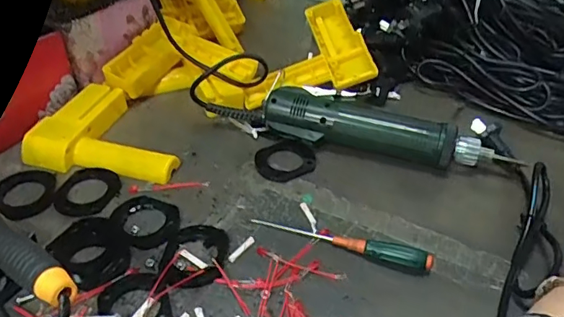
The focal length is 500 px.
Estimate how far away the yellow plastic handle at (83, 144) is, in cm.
50.1
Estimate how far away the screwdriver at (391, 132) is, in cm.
48.7
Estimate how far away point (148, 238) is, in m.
0.418
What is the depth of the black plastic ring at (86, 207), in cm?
45.1
